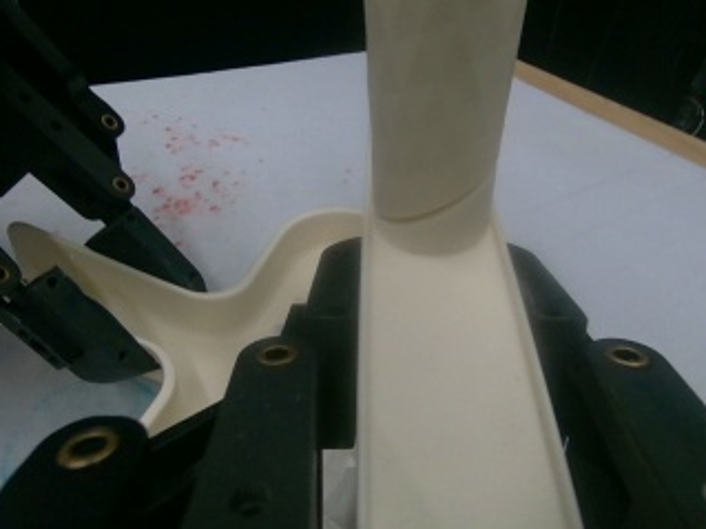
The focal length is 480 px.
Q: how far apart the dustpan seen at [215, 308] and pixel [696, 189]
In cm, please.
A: 30.7 cm
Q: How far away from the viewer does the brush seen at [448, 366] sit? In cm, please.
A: 7.4 cm
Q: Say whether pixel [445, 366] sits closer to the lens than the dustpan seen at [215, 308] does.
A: yes
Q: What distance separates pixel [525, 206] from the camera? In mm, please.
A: 272 mm
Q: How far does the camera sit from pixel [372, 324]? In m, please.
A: 0.081 m
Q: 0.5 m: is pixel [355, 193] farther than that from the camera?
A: no
